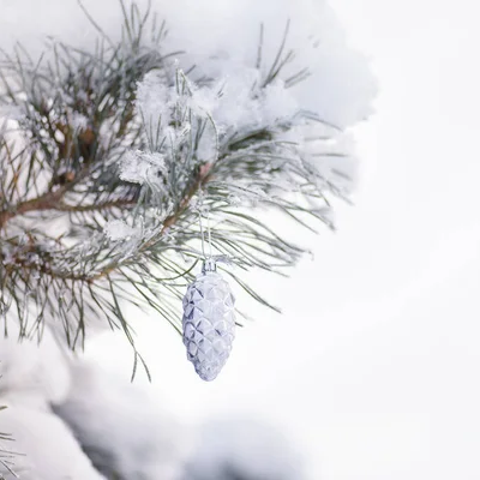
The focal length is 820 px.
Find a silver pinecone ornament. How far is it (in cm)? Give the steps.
Position in the image: (208, 322)
Endpoints: (208, 381), (210, 258)
Apparent size = √((210 − 208)² + (381 − 258)²) = 123 px
True size ≈ 9.0 cm
Depth = focal length × true size / apparent size = 820 × 9.0 / 123 = 60.0 cm
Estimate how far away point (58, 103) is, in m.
0.845
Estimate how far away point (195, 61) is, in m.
0.820
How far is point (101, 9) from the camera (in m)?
0.827
